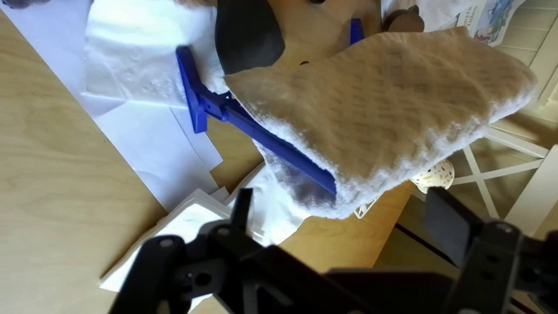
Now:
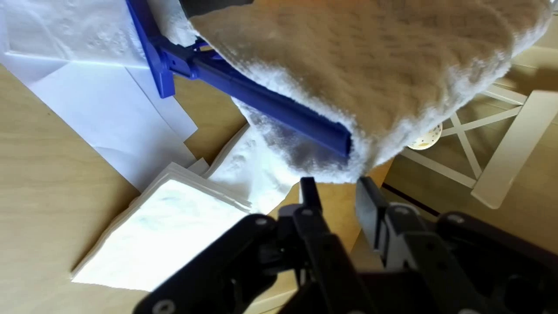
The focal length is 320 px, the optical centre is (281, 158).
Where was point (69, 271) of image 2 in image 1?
[99, 278]
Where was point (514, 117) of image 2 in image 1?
[535, 169]
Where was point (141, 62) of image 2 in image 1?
[182, 103]
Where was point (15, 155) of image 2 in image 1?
[73, 173]
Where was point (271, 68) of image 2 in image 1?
[280, 123]
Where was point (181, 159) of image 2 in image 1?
[205, 187]
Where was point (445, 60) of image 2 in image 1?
[425, 122]
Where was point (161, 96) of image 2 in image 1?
[195, 131]
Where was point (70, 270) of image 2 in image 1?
[100, 277]
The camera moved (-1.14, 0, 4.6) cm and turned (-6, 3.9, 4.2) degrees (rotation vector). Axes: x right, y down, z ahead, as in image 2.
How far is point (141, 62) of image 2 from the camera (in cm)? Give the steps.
In image 1: (182, 103)
Lens distortion: small
With the camera's turn undone = (182, 103) rotated by (6, -3.9, -4.2) degrees = (150, 75)
Disparity in y = 75 - 62 = 13 px
Pixels from centre = 75 - 158 = -83 px
Depth = (focal length · move down - pixels from centre · move ahead) / disparity = (320 · 0 - (-83) · 4.6) / 13 = (0 - (-381.8)) / 13 = 381.8 / 13 = 29.4 cm
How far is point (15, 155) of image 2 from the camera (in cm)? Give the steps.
In image 1: (73, 173)
Lens distortion: small
With the camera's turn undone = (73, 173) rotated by (6, -3.9, -4.2) degrees = (42, 156)
Disparity in x = 42 - 15 = 27 px
Pixels from centre = 42 - 281 = -239 px
Depth = (focal length · move right - pixels from centre · move ahead) / disparity = (320 · (-1.14) - (-239) · 4.6) / 27 = (-364.8 - (-1099.4)) / 27 = 734.6 / 27 = 27.2 cm
